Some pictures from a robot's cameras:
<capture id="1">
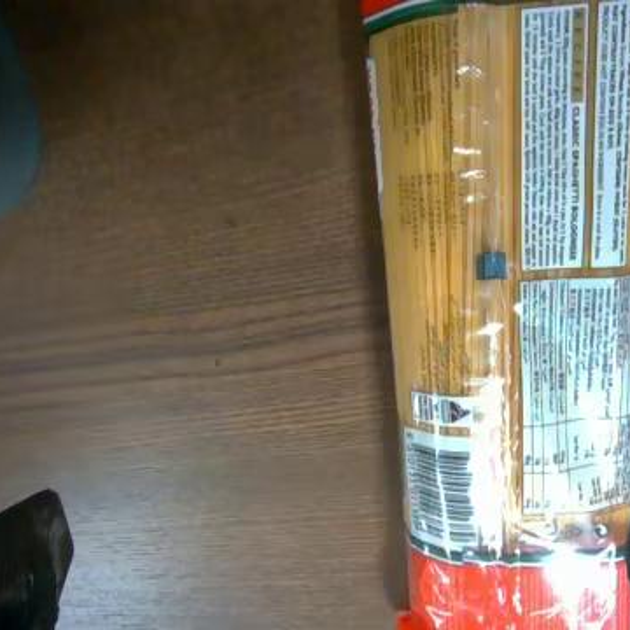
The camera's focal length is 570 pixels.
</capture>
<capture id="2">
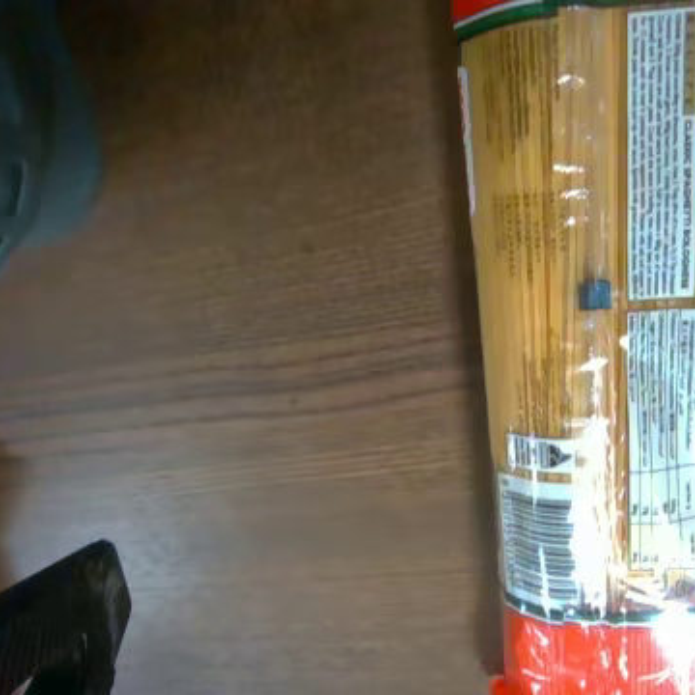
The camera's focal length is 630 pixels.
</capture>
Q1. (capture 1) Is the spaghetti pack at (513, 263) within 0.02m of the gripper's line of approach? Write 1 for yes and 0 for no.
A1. 0

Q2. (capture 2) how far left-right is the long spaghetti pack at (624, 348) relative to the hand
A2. Right 0.053m.

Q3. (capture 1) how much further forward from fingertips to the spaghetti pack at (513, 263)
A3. 0.094m.

